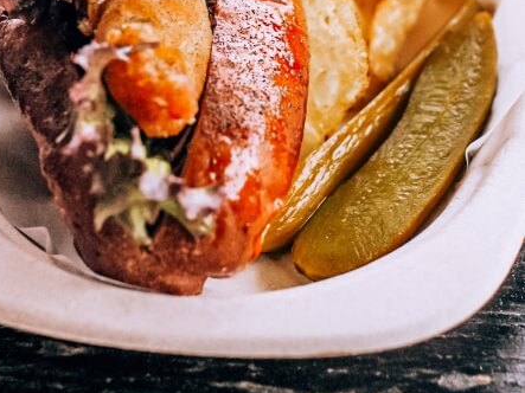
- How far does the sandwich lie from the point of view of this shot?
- About 33.7 cm.
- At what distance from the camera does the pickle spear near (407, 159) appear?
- That's 39.7 cm.
